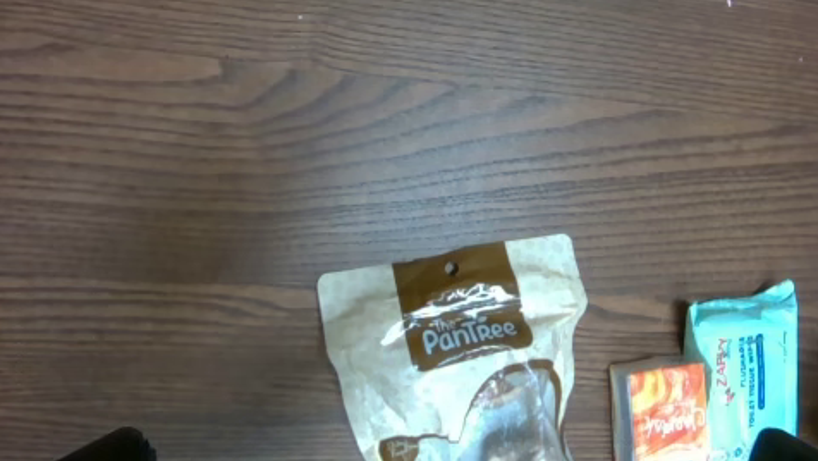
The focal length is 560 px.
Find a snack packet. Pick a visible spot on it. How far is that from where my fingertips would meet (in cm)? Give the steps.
Where the fingertips would meet: at (434, 460), depth: about 9.5 cm
Snack packet: at (447, 324), depth: about 31.0 cm
Ahead = object depth - fingertip depth = 31.0 - 9.5 = 21.5 cm
Right of the fingertips: about 0.5 cm
Down from the fingertips: about 0.0 cm
Distance = sqrt(ahead^2 + right^2 + down^2) = sqrt(21.5^2 + 0.5^2 + 0.0^2) = 21.5 cm
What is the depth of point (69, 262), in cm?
29.1
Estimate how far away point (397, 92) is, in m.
0.320
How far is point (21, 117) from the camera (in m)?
0.284
